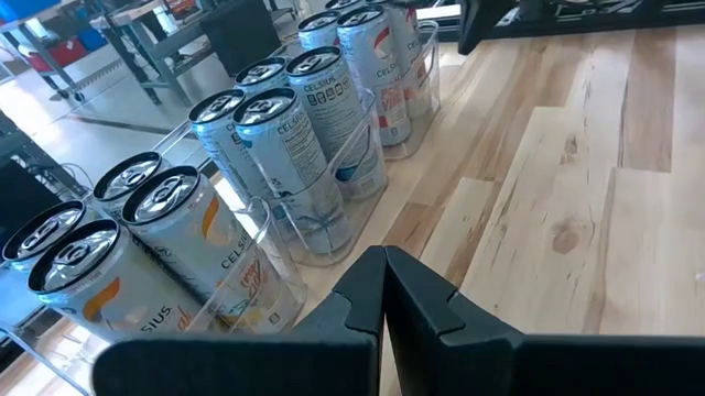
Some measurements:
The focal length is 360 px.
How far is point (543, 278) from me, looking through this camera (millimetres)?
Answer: Approximately 280 millimetres
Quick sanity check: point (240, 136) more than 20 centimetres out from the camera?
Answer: Yes
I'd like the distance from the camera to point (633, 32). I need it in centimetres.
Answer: Approximately 49.2 centimetres
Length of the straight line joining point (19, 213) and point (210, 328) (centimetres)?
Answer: Approximately 281.7 centimetres
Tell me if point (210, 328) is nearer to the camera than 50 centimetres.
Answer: Yes
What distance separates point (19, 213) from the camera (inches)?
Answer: Approximately 87.9 inches
